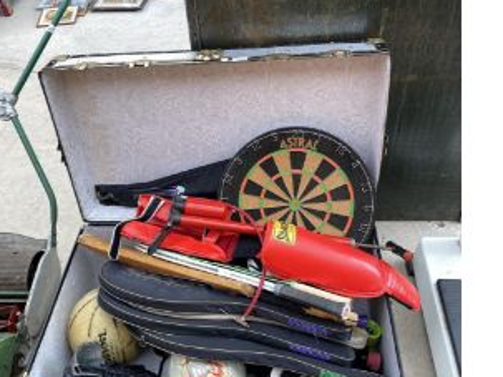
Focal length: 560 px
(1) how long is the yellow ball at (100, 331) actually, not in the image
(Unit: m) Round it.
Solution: 0.2 m
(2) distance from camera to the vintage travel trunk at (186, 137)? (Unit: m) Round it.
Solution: 1.5 m
